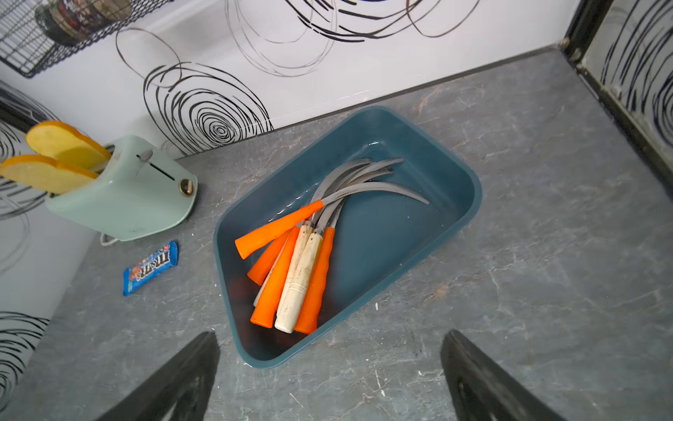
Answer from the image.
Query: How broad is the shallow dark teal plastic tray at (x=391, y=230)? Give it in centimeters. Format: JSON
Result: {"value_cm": 34.6}
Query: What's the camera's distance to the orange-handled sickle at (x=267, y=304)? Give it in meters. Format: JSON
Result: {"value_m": 0.319}
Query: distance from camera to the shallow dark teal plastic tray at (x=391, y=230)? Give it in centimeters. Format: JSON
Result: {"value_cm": 35.5}
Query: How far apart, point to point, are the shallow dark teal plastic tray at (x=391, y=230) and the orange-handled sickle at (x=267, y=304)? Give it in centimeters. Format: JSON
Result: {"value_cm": 20.2}
